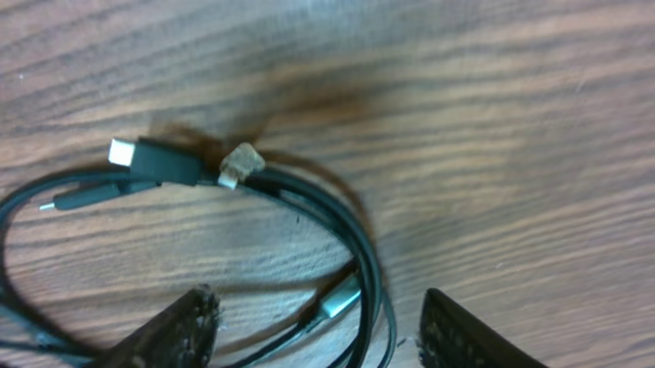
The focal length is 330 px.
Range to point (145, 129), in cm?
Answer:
12.0
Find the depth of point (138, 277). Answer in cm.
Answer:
14.1
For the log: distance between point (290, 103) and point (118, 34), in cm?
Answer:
6.1
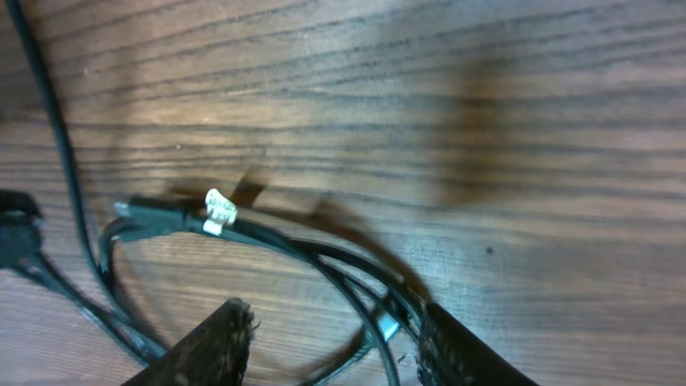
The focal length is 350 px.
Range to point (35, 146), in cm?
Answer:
15.8
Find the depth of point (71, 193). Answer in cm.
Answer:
16.0
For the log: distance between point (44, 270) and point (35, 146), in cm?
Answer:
7.2
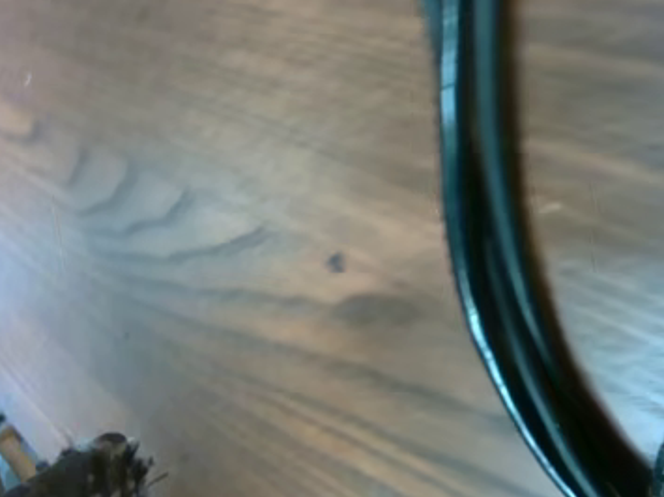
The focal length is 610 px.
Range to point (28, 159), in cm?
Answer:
26.0
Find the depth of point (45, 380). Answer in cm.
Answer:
35.2
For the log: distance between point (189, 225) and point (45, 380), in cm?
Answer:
22.3
